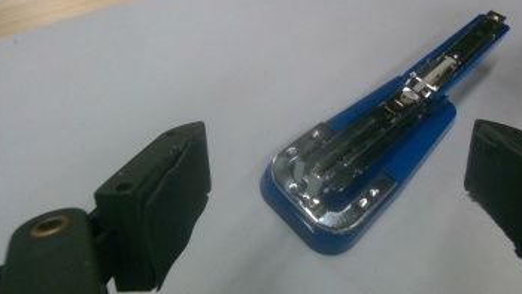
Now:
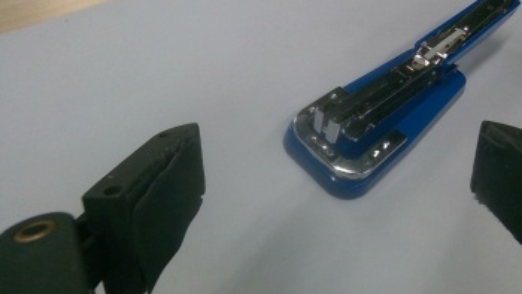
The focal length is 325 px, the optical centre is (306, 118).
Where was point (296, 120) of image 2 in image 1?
[274, 161]
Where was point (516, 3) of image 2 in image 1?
[505, 29]
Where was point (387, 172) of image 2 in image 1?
[374, 222]
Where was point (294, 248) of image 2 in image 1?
out of view
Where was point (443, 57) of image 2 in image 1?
[434, 90]
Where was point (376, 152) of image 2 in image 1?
[363, 202]
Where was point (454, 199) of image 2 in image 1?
[447, 249]
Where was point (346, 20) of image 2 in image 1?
[330, 42]
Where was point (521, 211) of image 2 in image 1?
on the gripper
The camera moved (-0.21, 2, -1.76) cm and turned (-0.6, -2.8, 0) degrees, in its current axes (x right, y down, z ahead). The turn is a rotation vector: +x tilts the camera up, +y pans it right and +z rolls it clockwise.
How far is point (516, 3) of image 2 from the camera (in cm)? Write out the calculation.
Same point in image 1: (505, 29)
Lens distortion: small
With the camera's turn undone = (505, 29) rotated by (0.6, 2.8, 0) degrees = (528, 22)
Parallax in y = 22 - 3 = 19 px
Pixels from centre = 22 - 118 = -96 px
Depth = (focal length * move down - pixels from centre * move ahead) / parallax = (325 * 2 - (-96) * (-1.76)) / 19 = (650 - 168.96) / 19 = 481.04 / 19 = 25.3 cm
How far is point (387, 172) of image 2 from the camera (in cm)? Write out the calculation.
Same point in image 1: (374, 222)
Lens distortion: small
With the camera's turn undone = (374, 222) rotated by (0.6, 2.8, 0) degrees = (391, 219)
Parallax in y = 219 - 172 = 47 px
Pixels from centre = 219 - 118 = 101 px
Depth = (focal length * move down - pixels from centre * move ahead) / parallax = (325 * 2 - 101 * (-1.76)) / 47 = (650 - (-177.76)) / 47 = 827.76 / 47 = 17.6 cm
